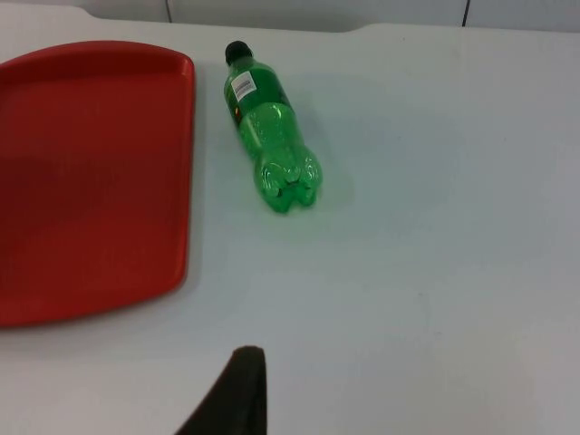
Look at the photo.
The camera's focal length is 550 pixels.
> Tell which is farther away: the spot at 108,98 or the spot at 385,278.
The spot at 108,98.
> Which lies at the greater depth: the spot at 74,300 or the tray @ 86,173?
The tray @ 86,173.
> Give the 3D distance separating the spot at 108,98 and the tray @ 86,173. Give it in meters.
0.126 m.
